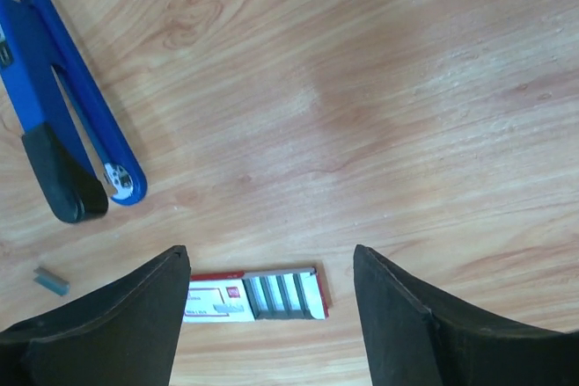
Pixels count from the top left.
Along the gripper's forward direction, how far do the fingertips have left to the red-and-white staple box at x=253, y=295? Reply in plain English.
Looking down the gripper's axis, the fingertips are behind the red-and-white staple box at x=253, y=295 by 5.0 centimetres.
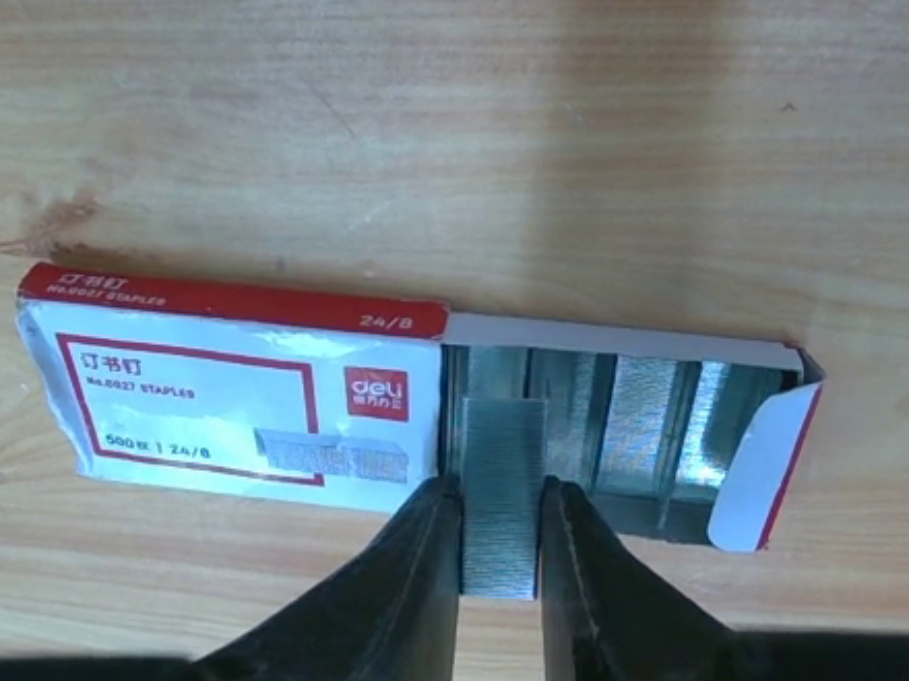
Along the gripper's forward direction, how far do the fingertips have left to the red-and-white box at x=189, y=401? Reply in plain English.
Looking down the gripper's axis, the fingertips are behind the red-and-white box at x=189, y=401 by 1.1 centimetres.
